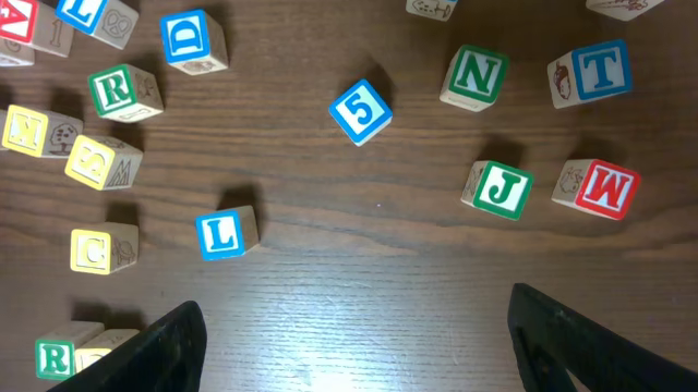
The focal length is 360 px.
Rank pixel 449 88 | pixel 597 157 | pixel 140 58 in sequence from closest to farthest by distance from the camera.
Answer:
1. pixel 449 88
2. pixel 597 157
3. pixel 140 58

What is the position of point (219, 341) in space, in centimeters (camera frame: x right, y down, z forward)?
(-9.8, 11.4, 27.3)

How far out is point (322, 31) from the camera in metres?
0.247

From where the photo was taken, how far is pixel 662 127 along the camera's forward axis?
232 mm

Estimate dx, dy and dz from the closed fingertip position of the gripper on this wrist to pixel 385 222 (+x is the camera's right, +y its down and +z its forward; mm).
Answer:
(29, -15, 159)

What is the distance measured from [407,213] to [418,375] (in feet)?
0.397

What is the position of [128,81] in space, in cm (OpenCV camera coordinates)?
(-14.4, -7.5, 23.2)

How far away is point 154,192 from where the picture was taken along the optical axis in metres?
0.268

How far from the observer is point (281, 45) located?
0.822ft

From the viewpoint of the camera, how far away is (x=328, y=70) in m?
0.249

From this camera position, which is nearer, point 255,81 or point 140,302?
point 255,81

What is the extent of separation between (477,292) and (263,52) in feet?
0.753

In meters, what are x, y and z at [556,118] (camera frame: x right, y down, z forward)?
(0.143, -0.052, 0.238)

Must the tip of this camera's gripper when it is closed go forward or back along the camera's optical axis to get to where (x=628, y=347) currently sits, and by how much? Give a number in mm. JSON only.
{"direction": "back", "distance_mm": 33}

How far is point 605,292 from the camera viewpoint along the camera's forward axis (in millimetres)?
243

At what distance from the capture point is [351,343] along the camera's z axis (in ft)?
0.865

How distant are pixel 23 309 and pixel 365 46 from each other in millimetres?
343

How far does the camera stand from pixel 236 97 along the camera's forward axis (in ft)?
0.842

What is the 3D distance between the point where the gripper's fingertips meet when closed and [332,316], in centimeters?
17.8

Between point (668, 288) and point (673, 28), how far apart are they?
0.172m

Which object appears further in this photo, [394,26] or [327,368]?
[327,368]

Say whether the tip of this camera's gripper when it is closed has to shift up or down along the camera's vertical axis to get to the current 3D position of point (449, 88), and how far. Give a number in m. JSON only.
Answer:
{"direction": "up", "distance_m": 0.099}

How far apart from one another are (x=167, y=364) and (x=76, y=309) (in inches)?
10.89

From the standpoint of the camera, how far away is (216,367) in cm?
27.5

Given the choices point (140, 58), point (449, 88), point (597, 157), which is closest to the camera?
point (449, 88)
